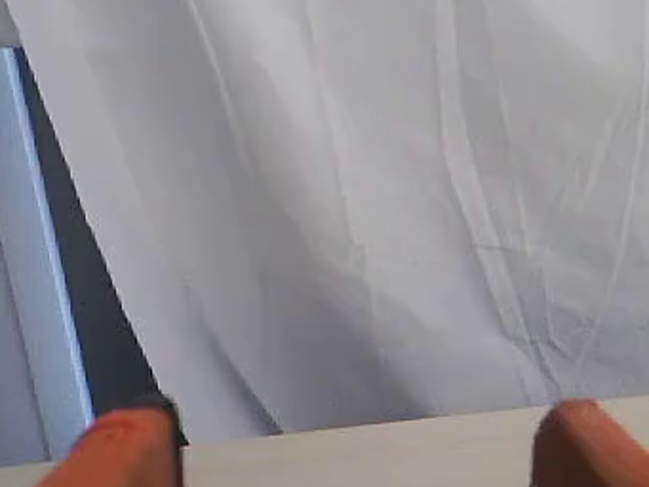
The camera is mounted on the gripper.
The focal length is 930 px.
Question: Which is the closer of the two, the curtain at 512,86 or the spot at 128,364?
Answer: the curtain at 512,86

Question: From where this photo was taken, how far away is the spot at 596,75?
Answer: approximately 774 millimeters

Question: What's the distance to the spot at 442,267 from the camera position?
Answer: approximately 835 millimeters

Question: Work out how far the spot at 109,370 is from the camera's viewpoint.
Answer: approximately 1151 millimeters

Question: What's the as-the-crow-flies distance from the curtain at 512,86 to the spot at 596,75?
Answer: approximately 69 millimeters

